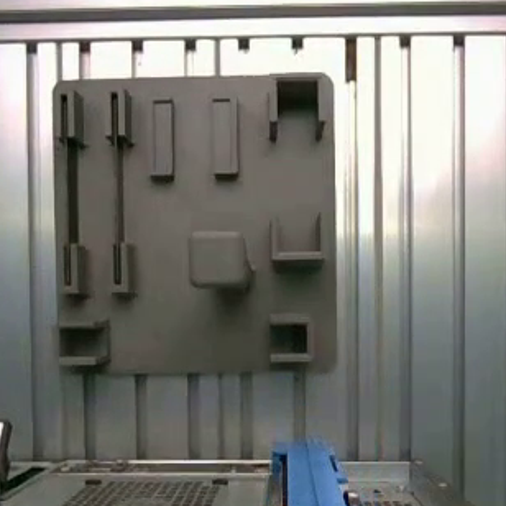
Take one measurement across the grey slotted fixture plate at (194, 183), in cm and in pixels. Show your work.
Physical span ≈ 21.5 cm
Edge pixels: (192, 77), (199, 371)
Apparent span = √((199 − 192)² + (371 − 77)²) = 294 px
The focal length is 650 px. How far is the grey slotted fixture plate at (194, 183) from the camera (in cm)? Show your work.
Depth = focal length × physical span / apparent span = 650 × 21.5 / 294 = 47.5 cm
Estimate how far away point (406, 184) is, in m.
0.482
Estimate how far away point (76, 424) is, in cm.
49.1
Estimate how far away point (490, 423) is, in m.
0.485
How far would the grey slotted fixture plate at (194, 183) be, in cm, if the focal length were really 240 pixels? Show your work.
Depth = focal length × physical span / apparent span = 240 × 21.5 / 294 = 17.6 cm
